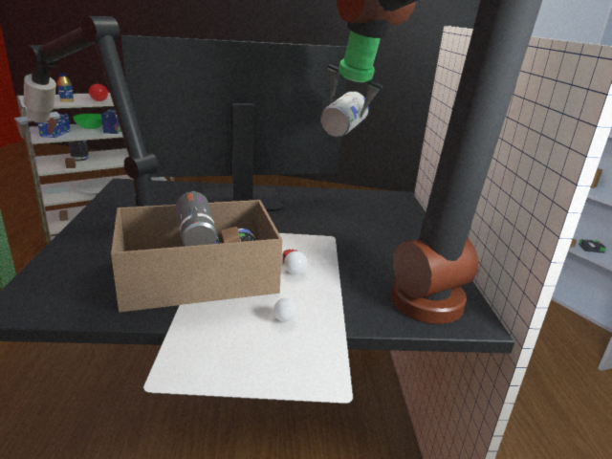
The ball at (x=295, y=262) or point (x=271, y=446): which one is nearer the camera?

The ball at (x=295, y=262)

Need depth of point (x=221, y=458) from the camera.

129cm

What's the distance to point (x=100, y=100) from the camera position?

205cm

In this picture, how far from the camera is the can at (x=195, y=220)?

86cm

